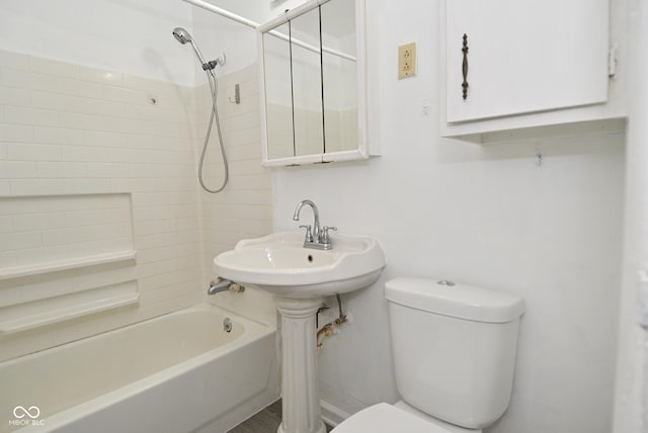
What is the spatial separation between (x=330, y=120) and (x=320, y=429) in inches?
52.6

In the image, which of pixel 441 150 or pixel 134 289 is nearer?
pixel 441 150

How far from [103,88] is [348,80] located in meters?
1.37

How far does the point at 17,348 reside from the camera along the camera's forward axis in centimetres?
165

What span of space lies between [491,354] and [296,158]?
3.52ft

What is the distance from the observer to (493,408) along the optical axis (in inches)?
40.2

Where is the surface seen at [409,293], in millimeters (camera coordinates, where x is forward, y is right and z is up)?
(1117, 273, -248)

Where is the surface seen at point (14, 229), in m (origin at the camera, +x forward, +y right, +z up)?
(1.64, -1.45, -0.06)

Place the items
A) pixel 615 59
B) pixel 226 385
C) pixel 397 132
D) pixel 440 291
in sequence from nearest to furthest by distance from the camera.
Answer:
pixel 615 59 < pixel 440 291 < pixel 397 132 < pixel 226 385

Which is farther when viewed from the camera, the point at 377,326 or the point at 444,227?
the point at 377,326

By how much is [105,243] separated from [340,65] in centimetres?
156

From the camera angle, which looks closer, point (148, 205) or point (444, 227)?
point (444, 227)

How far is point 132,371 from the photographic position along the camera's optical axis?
191cm

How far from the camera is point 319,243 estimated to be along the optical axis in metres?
1.53

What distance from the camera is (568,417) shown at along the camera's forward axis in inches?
40.9

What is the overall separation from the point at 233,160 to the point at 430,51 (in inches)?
49.5

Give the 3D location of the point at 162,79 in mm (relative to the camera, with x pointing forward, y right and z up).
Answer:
(2109, -975, 828)

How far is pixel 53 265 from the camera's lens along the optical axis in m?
1.72

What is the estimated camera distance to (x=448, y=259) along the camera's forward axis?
48.6 inches

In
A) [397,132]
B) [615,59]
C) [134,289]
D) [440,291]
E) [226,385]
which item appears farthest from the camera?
[134,289]

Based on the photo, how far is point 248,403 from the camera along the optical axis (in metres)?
1.74

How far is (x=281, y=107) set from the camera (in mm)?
1698

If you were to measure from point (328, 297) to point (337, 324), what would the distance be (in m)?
0.12
